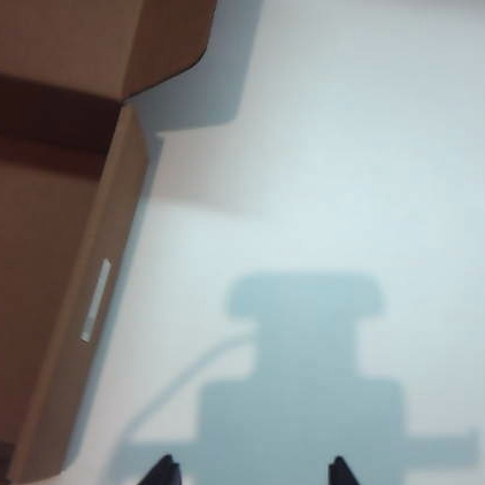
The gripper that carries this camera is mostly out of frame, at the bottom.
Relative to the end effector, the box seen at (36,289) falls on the left.
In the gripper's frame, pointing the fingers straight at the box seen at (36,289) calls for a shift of 14.9 centimetres left and 8.2 centimetres down.
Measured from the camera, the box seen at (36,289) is 30.0 centimetres away.
